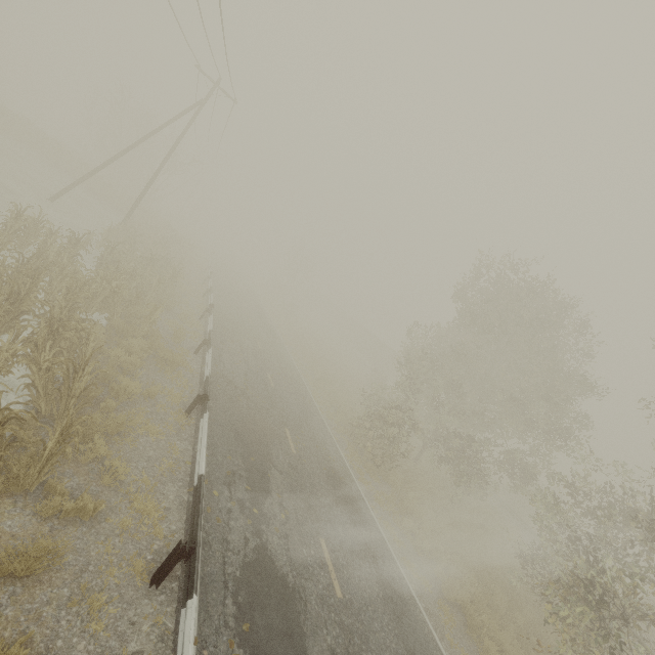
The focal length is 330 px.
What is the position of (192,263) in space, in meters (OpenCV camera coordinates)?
(-12.75, -6.06, 31.03)

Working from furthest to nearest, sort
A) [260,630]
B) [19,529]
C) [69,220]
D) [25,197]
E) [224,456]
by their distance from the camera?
1. [69,220]
2. [25,197]
3. [224,456]
4. [260,630]
5. [19,529]

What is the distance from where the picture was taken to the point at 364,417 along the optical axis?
1867cm

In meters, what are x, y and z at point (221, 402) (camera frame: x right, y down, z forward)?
(-3.87, 2.75, 11.97)

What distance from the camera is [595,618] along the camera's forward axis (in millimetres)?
8688

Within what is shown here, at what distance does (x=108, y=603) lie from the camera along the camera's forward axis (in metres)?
4.77

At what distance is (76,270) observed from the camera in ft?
39.8

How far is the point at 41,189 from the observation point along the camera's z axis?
70.2 ft

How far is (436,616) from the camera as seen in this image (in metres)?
9.98

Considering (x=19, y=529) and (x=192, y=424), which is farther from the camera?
(x=192, y=424)

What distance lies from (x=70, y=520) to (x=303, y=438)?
9108 millimetres

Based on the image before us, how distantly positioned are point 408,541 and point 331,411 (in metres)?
9.06

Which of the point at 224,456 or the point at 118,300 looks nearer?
the point at 224,456

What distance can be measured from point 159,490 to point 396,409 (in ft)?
43.3

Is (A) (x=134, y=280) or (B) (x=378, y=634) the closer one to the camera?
(B) (x=378, y=634)

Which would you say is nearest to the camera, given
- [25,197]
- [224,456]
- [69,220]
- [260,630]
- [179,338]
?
[260,630]

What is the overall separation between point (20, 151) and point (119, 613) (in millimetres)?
34929

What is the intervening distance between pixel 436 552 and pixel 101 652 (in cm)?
1203

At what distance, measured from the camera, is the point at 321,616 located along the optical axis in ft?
22.5

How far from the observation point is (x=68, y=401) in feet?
22.0
